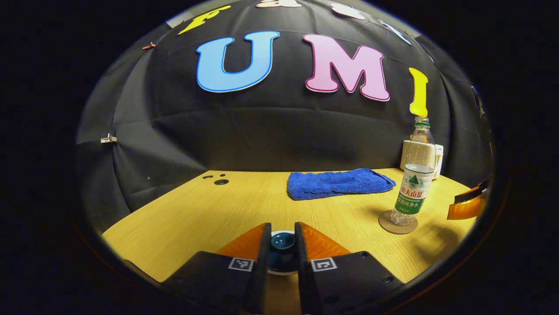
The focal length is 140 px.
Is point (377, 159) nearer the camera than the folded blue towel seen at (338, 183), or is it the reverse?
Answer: The folded blue towel seen at (338, 183).
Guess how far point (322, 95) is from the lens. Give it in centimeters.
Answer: 41.6 cm.
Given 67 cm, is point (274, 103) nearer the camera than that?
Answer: Yes.
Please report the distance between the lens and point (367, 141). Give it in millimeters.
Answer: 481 mm.
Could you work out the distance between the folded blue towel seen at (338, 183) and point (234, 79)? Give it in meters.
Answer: 0.514 m.
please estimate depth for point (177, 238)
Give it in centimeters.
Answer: 16.6 cm.
